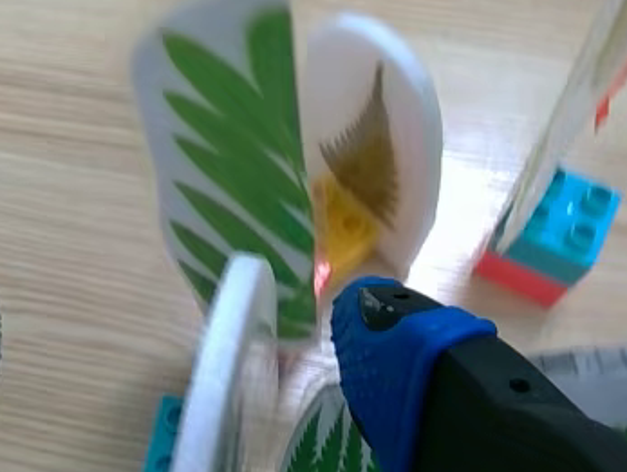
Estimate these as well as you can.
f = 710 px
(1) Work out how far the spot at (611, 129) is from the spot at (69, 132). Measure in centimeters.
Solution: The distance is about 23.1 cm.
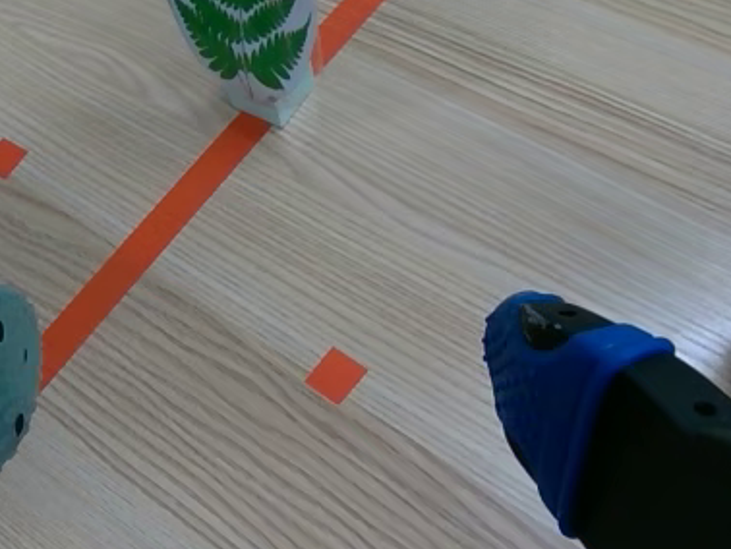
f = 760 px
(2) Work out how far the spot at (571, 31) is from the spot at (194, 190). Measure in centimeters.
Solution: The distance is about 21.1 cm.
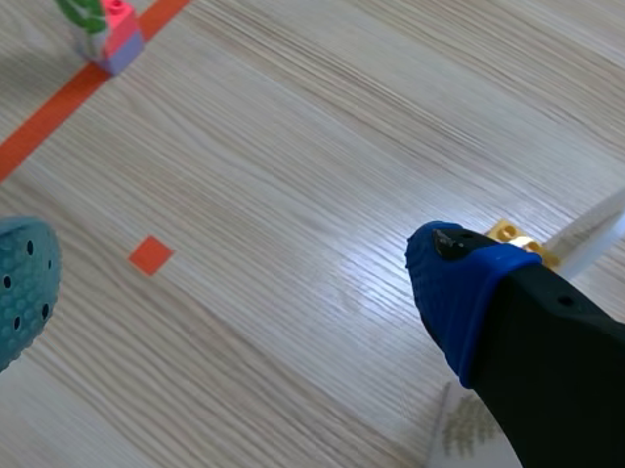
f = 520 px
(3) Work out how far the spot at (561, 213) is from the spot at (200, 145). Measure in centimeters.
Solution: The distance is about 24.3 cm.
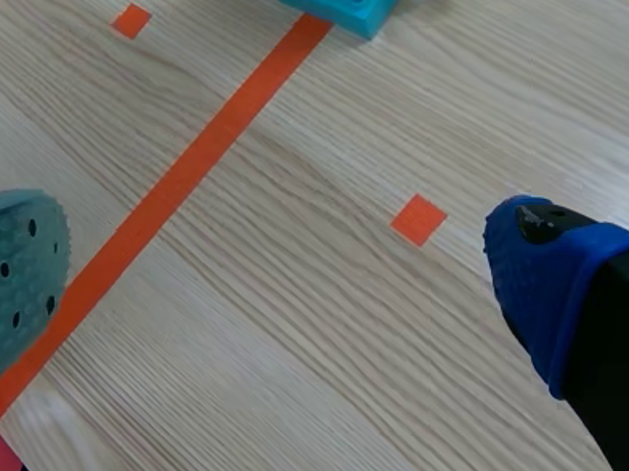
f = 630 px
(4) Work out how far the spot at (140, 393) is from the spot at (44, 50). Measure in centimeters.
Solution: The distance is about 22.6 cm.
